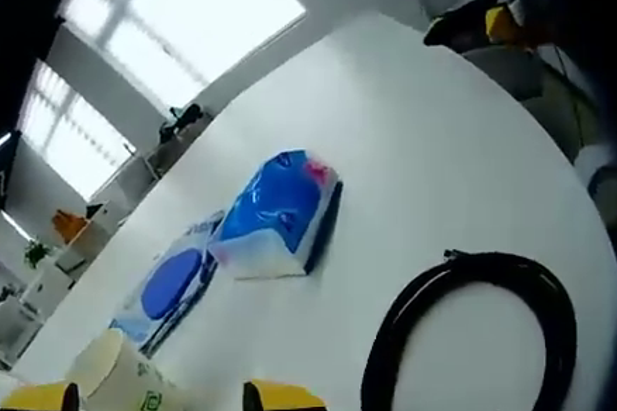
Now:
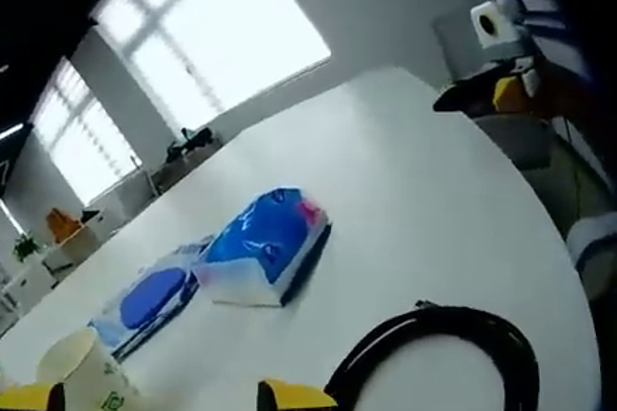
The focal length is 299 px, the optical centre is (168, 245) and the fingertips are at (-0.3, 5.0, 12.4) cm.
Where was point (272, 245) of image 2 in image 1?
[287, 212]
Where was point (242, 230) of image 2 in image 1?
[253, 201]
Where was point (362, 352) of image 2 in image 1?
[402, 309]
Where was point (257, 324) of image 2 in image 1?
[283, 296]
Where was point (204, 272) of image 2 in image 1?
[221, 250]
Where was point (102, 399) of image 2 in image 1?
[140, 400]
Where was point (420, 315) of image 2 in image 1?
[453, 266]
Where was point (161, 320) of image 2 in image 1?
[185, 306]
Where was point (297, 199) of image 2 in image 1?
[303, 160]
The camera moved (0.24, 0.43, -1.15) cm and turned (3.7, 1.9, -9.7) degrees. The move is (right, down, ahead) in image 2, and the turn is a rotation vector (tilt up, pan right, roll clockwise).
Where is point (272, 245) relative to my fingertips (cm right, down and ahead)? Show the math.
Same point in image 1: (287, 212)
Lens distortion: small
Corrected for the turn = (287, 212) rotated by (-3.7, -1.9, 9.7) degrees = (278, 251)
Parallax in x = 278 − 272 = 6 px, too small to triangulate
Depth by eye ≈ 25.3 cm
Right of the camera ≈ 9.2 cm
Down from the camera ≈ 0.0 cm
Offset = (right, down, depth) − fingertips = (9.2, 0.0, 25.3) − (-0.3, 5.0, 12.4) = (9.5, -5.0, 12.9) cm
If I closed now, would that point be between the fingertips? no
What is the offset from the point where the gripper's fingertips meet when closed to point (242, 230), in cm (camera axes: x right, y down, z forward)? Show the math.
Same point in image 1: (253, 201)
Lens distortion: small
Corrected for the turn = (253, 201) rotated by (-3.7, -1.9, 9.7) degrees = (246, 235)
Parallax in y = 235 − 230 = 5 px, too small to triangulate
Depth by eye ≈ 27.6 cm
Right of the camera ≈ 7.0 cm
Down from the camera ≈ -1.5 cm
Offset = (right, down, depth) − fingertips = (7.0, -1.5, 27.6) − (-0.3, 5.0, 12.4) = (7.3, -6.5, 15.2) cm
If I closed now, would that point be between the fingertips? no
